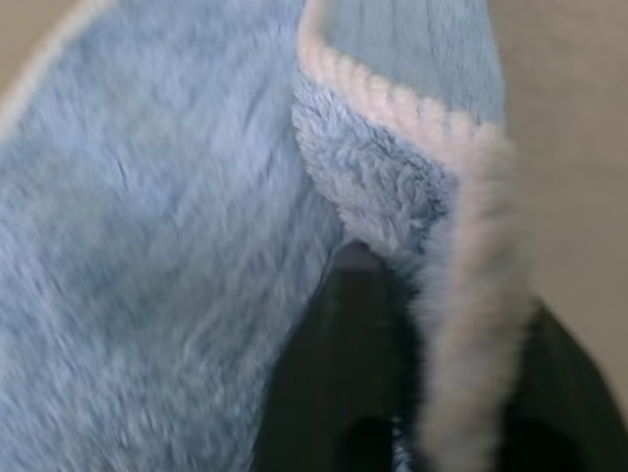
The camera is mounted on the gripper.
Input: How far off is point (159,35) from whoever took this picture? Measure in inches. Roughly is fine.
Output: It's roughly 5 inches from the lens.
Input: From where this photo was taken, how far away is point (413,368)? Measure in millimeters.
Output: That's 67 millimeters.
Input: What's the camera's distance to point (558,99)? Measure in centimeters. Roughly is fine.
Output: Depth: 17 centimeters.
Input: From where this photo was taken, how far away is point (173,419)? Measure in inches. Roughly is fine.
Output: Around 3 inches.
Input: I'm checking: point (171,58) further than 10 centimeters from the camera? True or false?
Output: true
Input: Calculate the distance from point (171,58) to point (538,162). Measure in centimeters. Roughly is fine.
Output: Roughly 10 centimeters.
